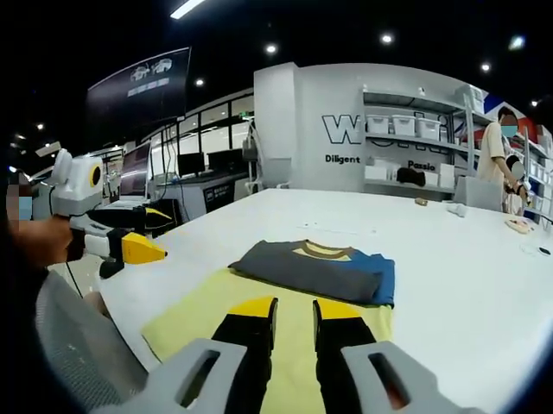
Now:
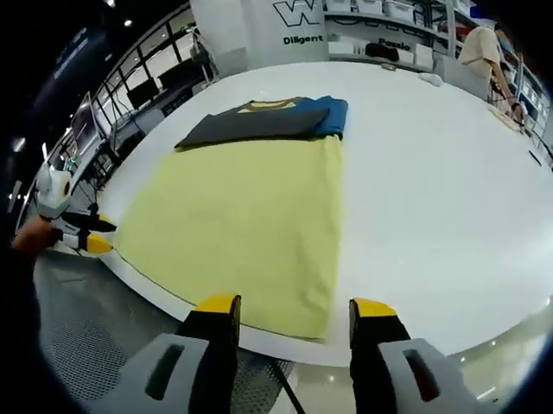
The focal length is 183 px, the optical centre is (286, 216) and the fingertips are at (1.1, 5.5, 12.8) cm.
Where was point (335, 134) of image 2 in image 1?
[388, 305]
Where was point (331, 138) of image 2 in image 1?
[384, 308]
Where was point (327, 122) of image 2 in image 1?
[381, 292]
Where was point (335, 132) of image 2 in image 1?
[389, 303]
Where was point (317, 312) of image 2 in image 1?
out of view
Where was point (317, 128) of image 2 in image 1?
[374, 297]
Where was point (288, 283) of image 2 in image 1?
out of view
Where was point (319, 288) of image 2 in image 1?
out of view
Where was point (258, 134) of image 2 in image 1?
[318, 291]
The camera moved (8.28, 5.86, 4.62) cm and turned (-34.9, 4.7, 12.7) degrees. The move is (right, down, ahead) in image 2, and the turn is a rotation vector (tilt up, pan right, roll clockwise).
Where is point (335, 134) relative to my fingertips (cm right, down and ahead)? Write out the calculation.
In image 1: (388, 305)
Lens distortion: too large to triangulate
Depth ≈ 22.7 cm
Right of the camera ≈ 6.7 cm
Down from the camera ≈ -11.3 cm
From the fingertips = (right, down, depth) - fingertips = (6.7, -11.3, 22.7) - (1.1, 5.5, 12.8) = (5.6, -16.8, 9.9) cm
Between the fingers? no
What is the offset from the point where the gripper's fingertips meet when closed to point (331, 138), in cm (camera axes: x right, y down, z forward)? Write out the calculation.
In image 1: (384, 308)
Lens distortion: too large to triangulate
Depth ≈ 22.7 cm
Right of the camera ≈ 6.0 cm
Down from the camera ≈ -10.7 cm
From the fingertips = (right, down, depth) - fingertips = (6.0, -10.7, 22.7) - (1.1, 5.5, 12.8) = (4.9, -16.2, 9.9) cm
Between the fingers? no
